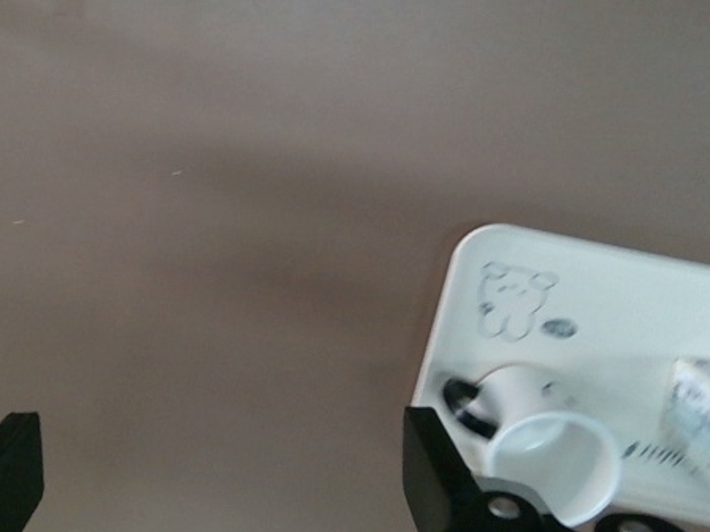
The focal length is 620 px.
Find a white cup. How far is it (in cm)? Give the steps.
Location: (547, 445)
Opposite edges: (493, 477), (573, 397)
Span in the image = √((573 − 493)² + (477 − 397)²) = 113 px
True span ≈ 10.0 cm
Depth = focal length × true span ÷ span in the image = 620 × 10.0 ÷ 113 = 54.9 cm
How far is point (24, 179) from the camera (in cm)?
51.8
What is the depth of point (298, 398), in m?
0.538
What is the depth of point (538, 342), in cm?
51.0
